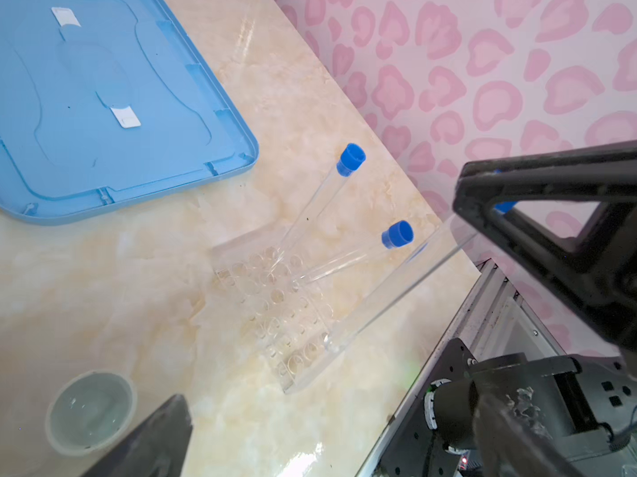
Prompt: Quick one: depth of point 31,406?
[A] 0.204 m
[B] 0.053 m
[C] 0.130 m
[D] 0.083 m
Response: [A]

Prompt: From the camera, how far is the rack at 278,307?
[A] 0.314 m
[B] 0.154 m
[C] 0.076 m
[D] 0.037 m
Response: [A]

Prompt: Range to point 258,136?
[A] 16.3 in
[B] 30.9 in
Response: [A]

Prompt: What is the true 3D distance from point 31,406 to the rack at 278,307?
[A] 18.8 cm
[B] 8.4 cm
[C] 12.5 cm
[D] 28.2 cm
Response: [A]

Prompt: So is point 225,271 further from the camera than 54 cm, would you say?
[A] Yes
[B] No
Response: [B]

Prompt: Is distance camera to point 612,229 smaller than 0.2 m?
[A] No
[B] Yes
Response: [B]

